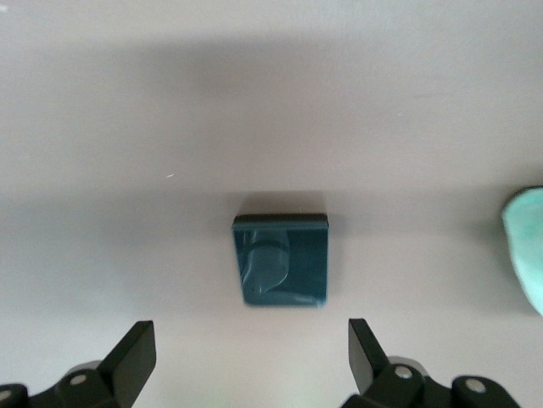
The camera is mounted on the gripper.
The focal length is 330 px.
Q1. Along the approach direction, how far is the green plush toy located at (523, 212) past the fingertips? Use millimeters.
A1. 54mm.

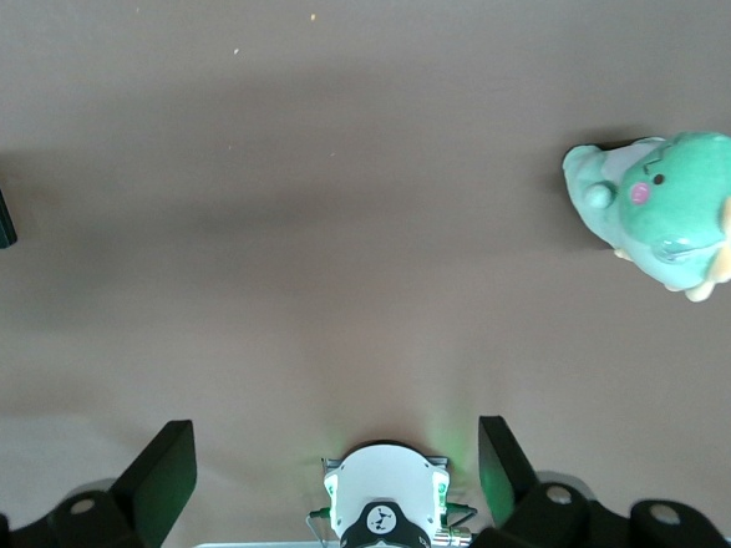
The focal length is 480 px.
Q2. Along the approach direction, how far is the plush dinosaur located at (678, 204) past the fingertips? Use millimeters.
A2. 193mm.

